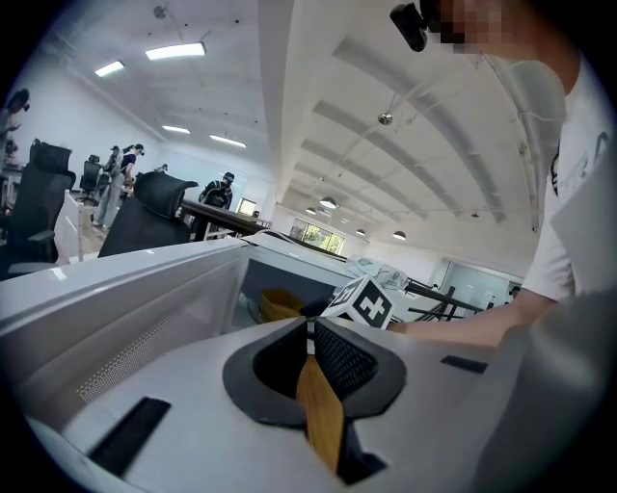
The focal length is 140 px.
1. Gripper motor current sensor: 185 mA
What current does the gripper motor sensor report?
185 mA
2. What's the z-distance of the spot at (345,316) from the camera in feet?
Approximately 0.5ft
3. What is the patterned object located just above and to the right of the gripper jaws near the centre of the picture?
It is a cube with black-and-white markers on its faces.
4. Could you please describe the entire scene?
A wide-angle camera looks past dark gripper jaws, between which a wooden-looking strip is visible, towards a white open enclosure and a cube bearing black-and-white markings. A person in a white shirt reaches in from the right, while black office chairs and several other people appear on the left. The room has white walls, a ribbed white ceiling and bright ceiling lights.
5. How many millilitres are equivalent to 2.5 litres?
2,500 millilitres
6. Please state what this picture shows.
The picture shows a fisheye view from a gripper-mounted camera in a bright office-like room, with a black-and-white marker cube and a person's arm beyond the gripper.
7. Tell me how far into the scene the yellow container @ (281,306) sits, measured from the camera. [feet]
Approximately 1.5ft
